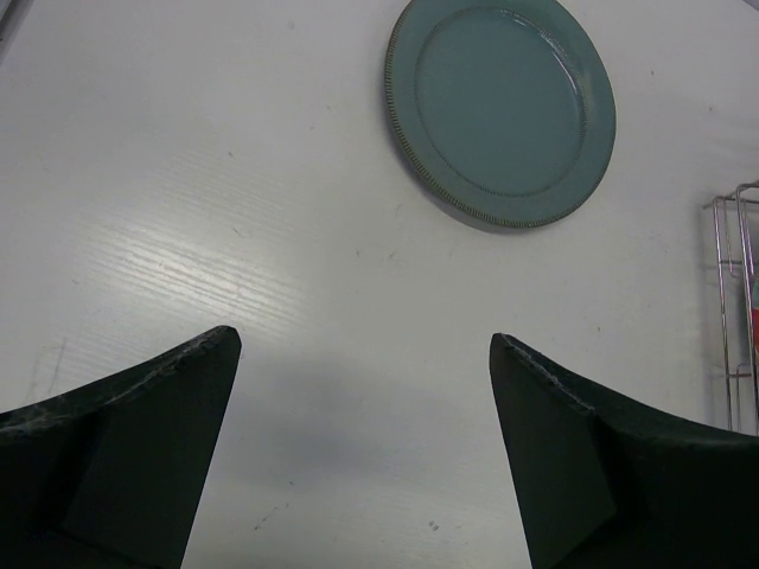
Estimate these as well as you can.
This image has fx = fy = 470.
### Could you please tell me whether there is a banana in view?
No, there isn't.

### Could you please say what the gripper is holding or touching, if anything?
Nothing; the gripper is empty.

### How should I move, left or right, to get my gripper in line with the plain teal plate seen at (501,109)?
right

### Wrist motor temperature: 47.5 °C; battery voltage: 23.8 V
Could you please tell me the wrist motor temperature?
The wrist motor temperature is 47.5 °C.

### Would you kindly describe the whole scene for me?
A round teal plate with a beaded-looking rim sits on a white surface with some small marks and scuffs. Part of a metal wire rack or basket is visible at the right edge, with something red and teal just showing inside it. Two dark gripper fingers reach in from the lower corners.

